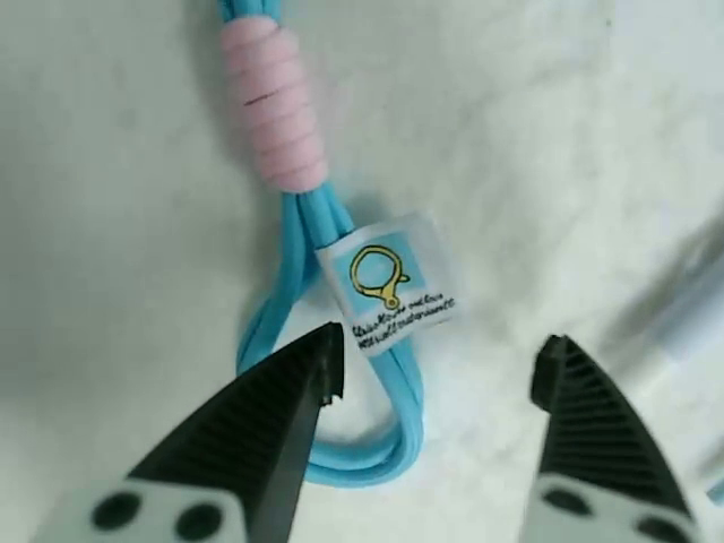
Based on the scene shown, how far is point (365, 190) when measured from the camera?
122 millimetres

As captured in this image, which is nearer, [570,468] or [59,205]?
[570,468]

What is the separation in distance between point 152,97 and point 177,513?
87mm

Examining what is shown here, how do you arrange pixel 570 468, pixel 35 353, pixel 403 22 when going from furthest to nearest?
pixel 35 353 → pixel 403 22 → pixel 570 468

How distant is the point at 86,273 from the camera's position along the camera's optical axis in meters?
0.126

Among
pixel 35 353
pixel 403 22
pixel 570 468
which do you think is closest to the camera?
pixel 570 468

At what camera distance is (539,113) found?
120 millimetres

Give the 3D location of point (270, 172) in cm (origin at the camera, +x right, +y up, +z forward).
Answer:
(-2.4, 2.3, 11.9)

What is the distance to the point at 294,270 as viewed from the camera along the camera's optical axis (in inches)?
5.00

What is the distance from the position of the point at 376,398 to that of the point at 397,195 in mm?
58

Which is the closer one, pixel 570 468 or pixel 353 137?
pixel 570 468

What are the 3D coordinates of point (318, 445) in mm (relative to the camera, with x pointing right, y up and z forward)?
(-16, -50, 148)

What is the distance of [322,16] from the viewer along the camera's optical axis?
0.112m

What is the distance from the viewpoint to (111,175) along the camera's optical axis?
119mm

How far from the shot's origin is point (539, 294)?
133mm

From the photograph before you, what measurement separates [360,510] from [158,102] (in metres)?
0.124

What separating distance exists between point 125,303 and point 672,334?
0.473 feet

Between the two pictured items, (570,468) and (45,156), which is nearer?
(570,468)

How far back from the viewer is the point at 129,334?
13.2 cm

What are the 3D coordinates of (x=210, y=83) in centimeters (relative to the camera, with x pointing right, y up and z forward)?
(-3.6, 4.2, 11.4)

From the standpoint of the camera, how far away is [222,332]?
5.23 inches

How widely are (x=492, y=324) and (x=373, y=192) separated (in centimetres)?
4.7
